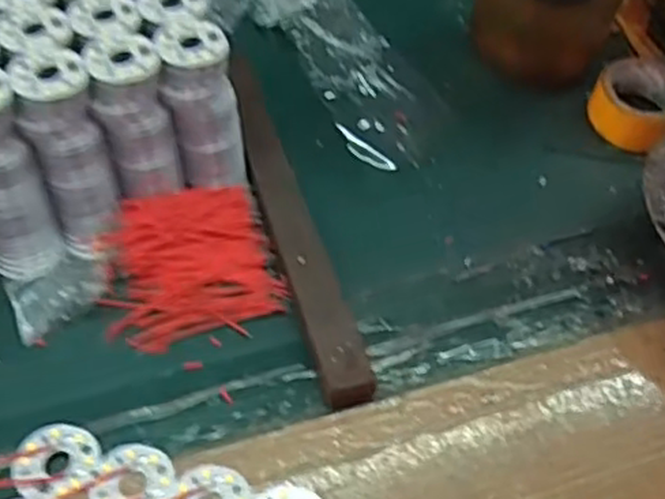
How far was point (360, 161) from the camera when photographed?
1.326 feet

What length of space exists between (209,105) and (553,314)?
186 mm

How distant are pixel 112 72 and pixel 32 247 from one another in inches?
3.46

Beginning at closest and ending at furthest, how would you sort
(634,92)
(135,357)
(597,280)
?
(135,357)
(597,280)
(634,92)

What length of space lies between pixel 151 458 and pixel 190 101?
15.5cm

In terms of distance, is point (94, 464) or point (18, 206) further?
point (18, 206)

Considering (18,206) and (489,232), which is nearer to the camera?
(18,206)

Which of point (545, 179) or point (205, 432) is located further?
point (545, 179)

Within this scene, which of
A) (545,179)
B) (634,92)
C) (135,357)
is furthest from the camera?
(634,92)

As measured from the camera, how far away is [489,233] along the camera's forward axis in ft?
1.26

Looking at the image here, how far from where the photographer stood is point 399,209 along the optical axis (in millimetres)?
389

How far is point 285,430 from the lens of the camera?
31.1 cm

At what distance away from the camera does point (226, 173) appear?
14.72 inches

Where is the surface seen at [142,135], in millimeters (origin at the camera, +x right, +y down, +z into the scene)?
(-85, -51, 344)

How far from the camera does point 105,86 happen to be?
33.3 cm

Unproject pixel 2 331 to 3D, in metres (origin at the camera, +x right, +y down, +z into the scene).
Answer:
(-0.141, 0.035, 0.332)

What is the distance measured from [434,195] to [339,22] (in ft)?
0.47

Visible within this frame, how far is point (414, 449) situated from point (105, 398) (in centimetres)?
12.8

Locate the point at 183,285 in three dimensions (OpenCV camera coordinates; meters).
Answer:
(-0.068, 0.016, 0.350)

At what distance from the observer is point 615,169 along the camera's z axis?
0.42 meters

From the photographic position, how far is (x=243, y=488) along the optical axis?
294 millimetres

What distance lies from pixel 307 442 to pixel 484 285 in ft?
0.38

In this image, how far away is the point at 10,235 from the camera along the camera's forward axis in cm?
34.5
